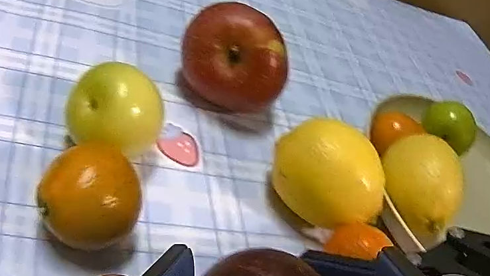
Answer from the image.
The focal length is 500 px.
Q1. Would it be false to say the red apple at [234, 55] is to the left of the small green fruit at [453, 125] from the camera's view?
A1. No.

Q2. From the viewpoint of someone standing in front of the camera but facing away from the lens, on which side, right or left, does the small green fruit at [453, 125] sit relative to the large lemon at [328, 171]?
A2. Right.

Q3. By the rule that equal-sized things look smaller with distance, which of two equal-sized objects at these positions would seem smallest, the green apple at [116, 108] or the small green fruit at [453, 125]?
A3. The small green fruit.

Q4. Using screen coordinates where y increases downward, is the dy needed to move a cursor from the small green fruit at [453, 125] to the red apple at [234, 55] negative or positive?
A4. Negative.

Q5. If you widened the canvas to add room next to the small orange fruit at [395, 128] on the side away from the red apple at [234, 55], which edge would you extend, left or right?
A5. Right.

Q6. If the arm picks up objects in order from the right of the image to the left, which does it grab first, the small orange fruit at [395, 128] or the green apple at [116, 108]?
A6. The small orange fruit.

